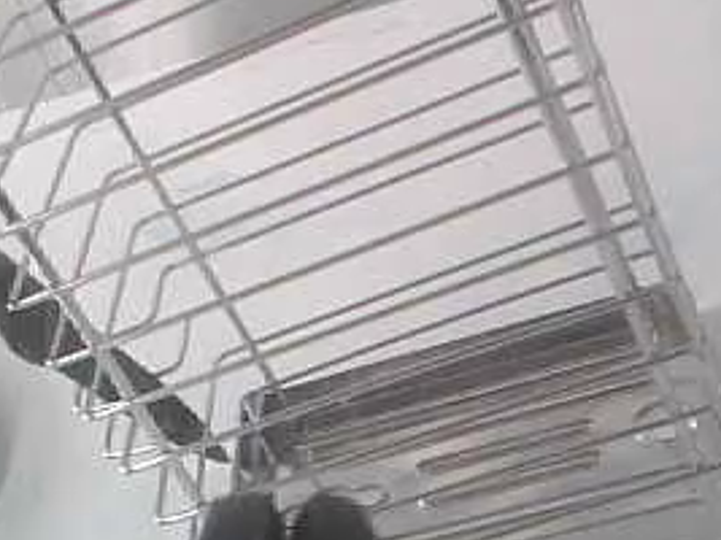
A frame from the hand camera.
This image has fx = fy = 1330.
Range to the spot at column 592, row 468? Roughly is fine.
36 cm
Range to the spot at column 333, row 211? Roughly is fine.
57 cm
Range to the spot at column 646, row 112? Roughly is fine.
54 cm
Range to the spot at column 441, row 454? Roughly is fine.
40 cm
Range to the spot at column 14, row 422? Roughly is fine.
50 cm
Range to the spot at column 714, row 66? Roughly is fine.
55 cm
